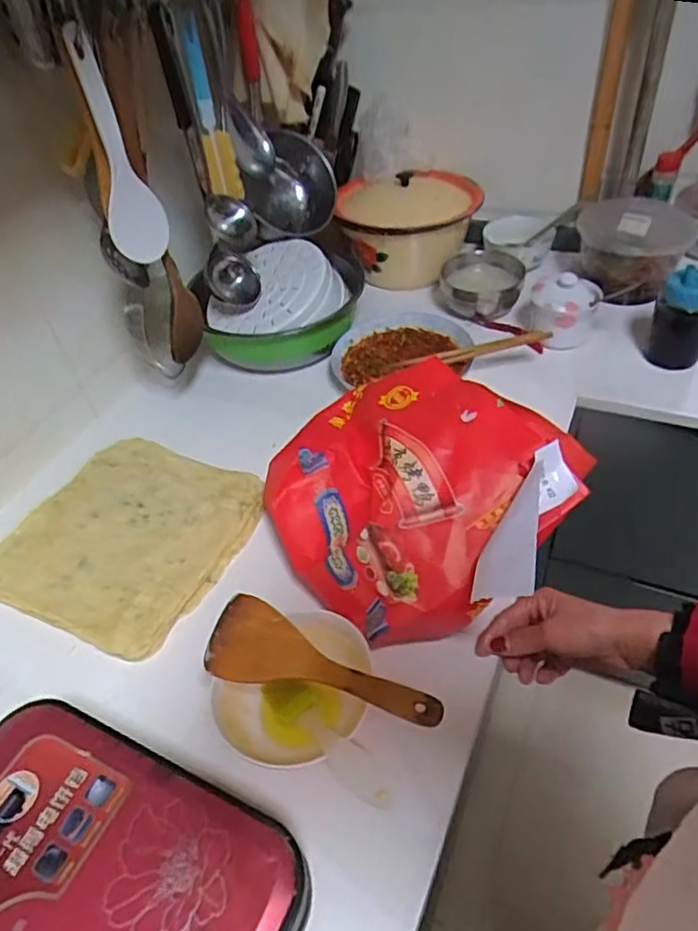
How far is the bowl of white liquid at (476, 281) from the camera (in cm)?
98.2
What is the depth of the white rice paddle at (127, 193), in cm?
62.8
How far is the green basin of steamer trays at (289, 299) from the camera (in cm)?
92.9
